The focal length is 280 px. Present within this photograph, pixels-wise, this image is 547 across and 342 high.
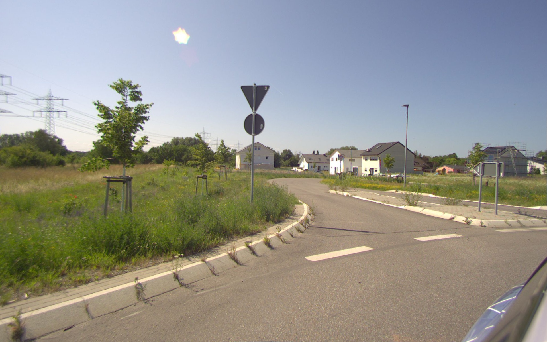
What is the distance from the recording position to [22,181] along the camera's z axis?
19.7m

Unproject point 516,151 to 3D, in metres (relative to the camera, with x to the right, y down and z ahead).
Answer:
(66.79, -4.34, 76.51)

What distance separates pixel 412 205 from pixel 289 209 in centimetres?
569

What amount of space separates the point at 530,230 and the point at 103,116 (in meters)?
11.6

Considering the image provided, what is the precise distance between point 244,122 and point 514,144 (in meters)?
96.0

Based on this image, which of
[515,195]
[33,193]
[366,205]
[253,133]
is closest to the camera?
[253,133]

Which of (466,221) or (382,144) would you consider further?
(382,144)

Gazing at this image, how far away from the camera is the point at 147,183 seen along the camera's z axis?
25505mm

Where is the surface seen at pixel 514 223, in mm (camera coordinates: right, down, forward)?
(7071, 1544, 8174)

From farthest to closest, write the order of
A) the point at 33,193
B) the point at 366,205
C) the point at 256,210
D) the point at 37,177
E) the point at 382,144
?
the point at 382,144 → the point at 37,177 → the point at 33,193 → the point at 366,205 → the point at 256,210

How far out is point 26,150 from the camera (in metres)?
50.1

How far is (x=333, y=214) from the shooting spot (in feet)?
29.5

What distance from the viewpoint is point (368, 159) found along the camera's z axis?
7512cm

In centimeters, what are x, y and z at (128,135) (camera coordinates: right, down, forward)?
(-381, -85, 766)

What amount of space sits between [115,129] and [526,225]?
11.5 metres

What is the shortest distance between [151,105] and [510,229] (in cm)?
1021

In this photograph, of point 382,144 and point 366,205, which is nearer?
point 366,205

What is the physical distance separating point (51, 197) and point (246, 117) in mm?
12229

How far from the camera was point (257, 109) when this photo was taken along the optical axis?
796 centimetres

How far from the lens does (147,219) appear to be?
28.6 feet

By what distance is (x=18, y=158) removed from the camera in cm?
4789

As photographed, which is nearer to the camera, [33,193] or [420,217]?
[420,217]

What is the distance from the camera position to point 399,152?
71066mm
